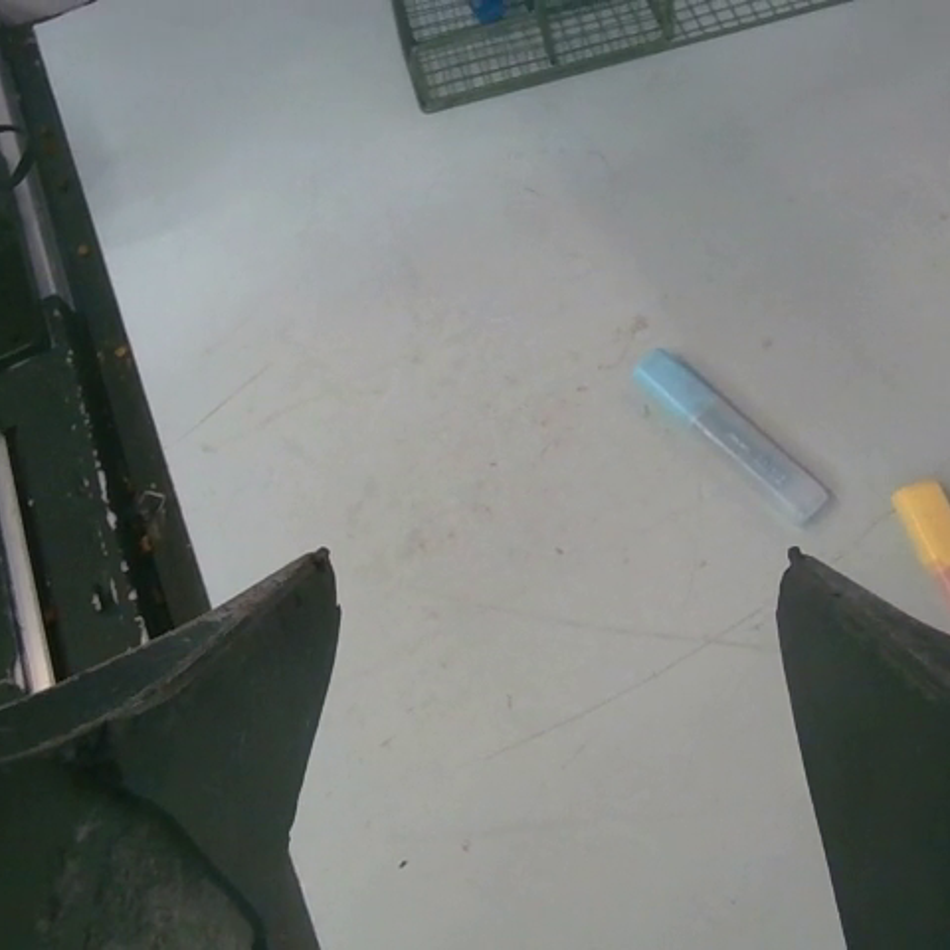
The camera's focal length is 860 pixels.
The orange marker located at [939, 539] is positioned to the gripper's right.
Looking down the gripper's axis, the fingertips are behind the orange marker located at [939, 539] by 138 millimeters.
